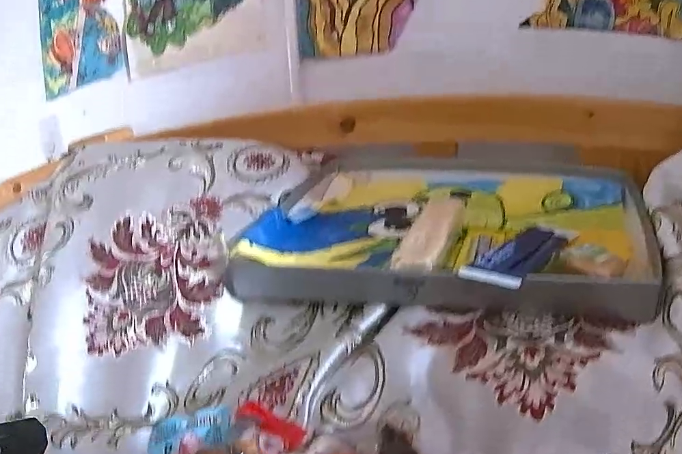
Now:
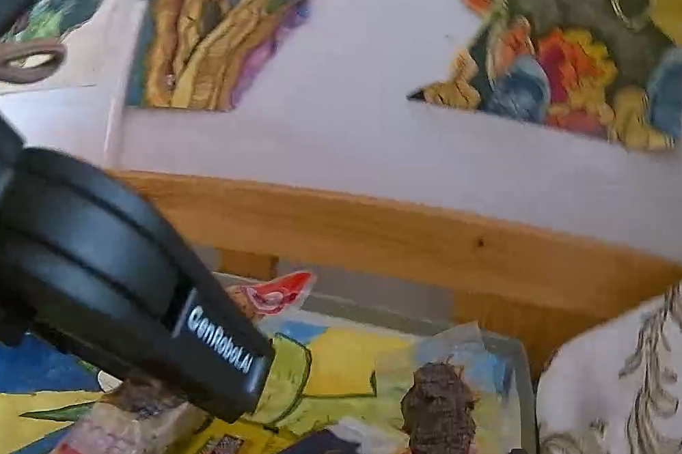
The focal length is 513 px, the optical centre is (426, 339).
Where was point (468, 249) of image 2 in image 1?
[582, 119]
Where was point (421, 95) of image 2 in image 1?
[528, 22]
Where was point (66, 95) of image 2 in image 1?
[239, 60]
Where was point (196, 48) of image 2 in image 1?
[350, 11]
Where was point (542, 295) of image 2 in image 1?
[635, 142]
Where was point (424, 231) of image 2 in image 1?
[554, 112]
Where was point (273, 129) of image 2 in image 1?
[428, 59]
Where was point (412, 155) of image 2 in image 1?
[530, 64]
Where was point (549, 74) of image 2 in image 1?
out of view
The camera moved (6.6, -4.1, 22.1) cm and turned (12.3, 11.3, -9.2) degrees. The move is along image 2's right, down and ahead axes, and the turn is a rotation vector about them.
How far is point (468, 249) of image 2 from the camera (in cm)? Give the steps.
In image 1: (582, 119)
Lens distortion: too large to triangulate
Depth ≈ 37.0 cm
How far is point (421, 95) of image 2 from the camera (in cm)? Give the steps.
In image 1: (528, 22)
Lens distortion: too large to triangulate
Depth ≈ 40.7 cm
